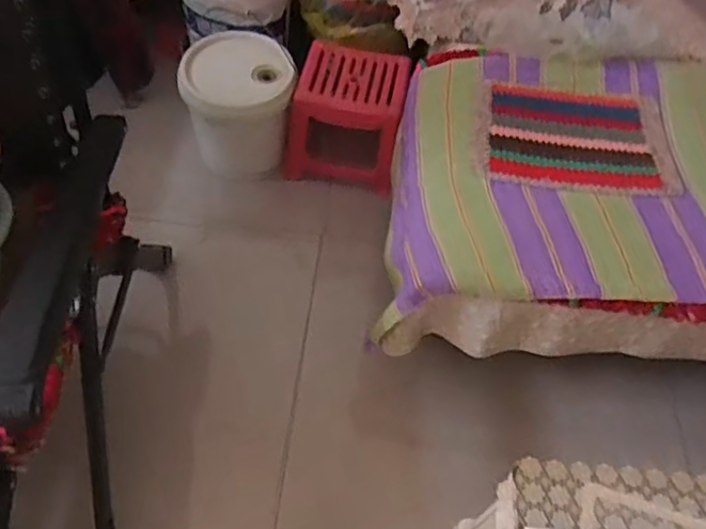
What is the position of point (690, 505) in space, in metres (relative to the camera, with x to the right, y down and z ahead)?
(0.427, 0.305, 0.824)

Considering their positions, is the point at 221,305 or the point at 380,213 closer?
the point at 380,213

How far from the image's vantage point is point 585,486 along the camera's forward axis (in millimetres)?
824

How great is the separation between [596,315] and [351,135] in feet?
2.313

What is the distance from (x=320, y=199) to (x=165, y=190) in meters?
0.435

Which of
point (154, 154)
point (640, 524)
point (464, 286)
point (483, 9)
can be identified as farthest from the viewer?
point (154, 154)

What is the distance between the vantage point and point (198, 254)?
1722 millimetres

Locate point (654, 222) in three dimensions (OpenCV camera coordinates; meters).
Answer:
(0.510, -0.072, 1.100)

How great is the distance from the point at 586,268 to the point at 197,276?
104.9 cm

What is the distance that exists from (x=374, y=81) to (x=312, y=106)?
16.2 cm

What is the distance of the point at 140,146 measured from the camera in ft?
5.554

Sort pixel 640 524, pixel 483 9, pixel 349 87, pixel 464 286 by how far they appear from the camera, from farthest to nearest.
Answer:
pixel 349 87, pixel 483 9, pixel 464 286, pixel 640 524

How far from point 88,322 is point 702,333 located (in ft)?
3.214

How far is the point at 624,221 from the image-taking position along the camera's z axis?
110.3 cm

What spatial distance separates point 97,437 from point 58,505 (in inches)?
11.48

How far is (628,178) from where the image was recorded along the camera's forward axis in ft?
3.785

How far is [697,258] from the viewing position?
106.9 cm

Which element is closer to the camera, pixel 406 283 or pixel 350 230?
pixel 406 283

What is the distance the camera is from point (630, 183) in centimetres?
114.4

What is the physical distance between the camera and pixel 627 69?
1322 mm

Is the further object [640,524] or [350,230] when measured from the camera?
[350,230]

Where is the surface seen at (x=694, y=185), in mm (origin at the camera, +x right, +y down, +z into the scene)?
(610, -142, 1161)

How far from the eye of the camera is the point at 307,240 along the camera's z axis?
1614mm
